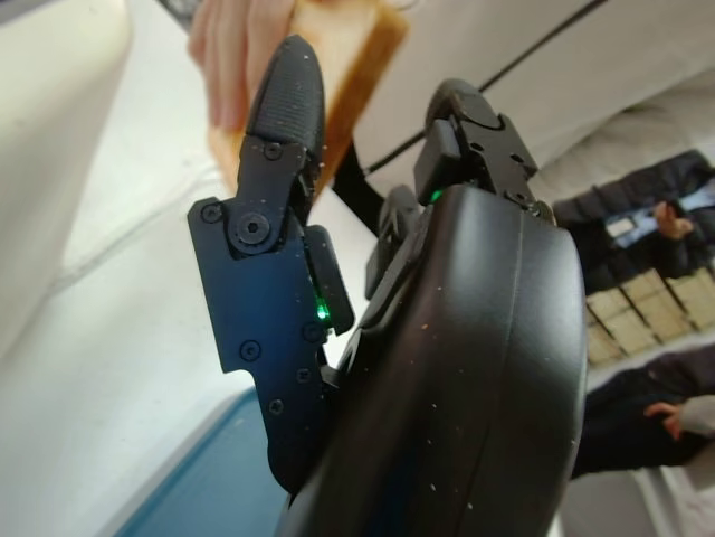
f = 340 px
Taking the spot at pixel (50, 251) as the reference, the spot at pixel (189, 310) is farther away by 11 centimetres.
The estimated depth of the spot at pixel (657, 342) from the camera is 232 centimetres.
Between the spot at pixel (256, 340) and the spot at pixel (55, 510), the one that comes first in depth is the spot at pixel (256, 340).
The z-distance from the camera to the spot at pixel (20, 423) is 16 centimetres.
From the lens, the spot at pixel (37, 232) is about 11 centimetres away.
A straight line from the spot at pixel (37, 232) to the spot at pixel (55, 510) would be 13 centimetres long.
